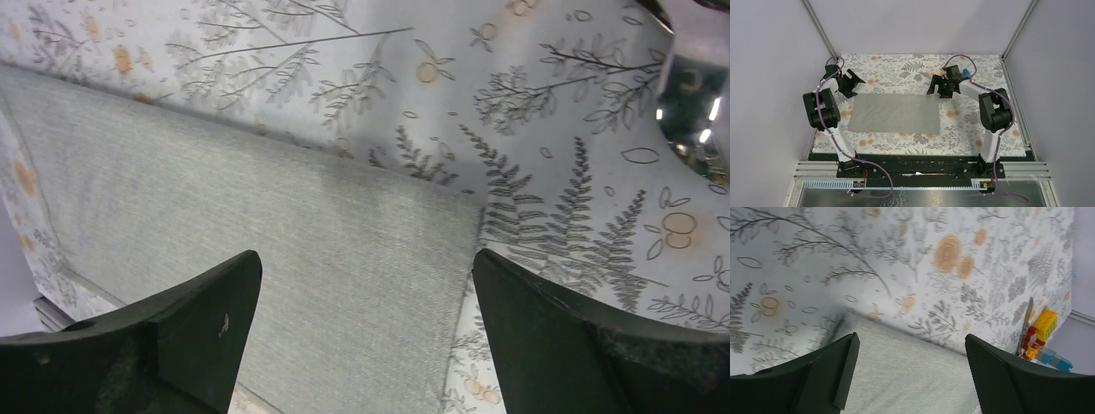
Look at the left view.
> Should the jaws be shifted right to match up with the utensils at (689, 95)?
Yes
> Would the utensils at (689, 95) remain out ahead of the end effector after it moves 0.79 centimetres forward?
Yes
